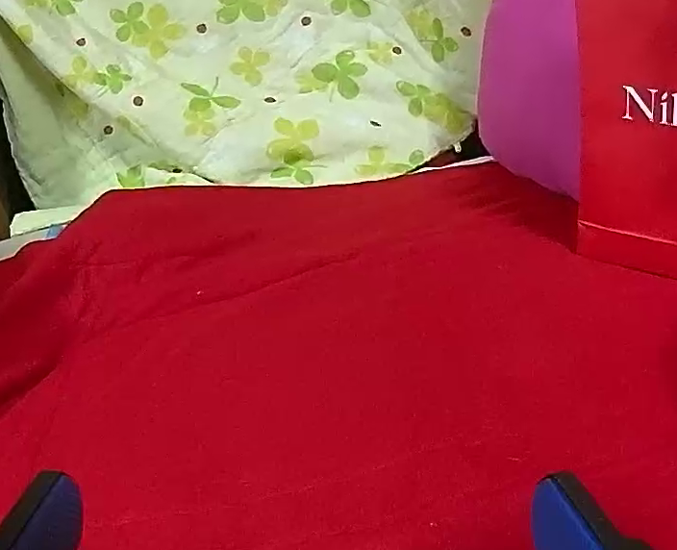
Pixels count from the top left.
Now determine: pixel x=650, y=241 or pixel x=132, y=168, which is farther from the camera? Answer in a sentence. Pixel x=132, y=168 is more distant.
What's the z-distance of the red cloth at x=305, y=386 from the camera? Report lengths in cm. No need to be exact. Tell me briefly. Roughly 54 cm from the viewpoint.
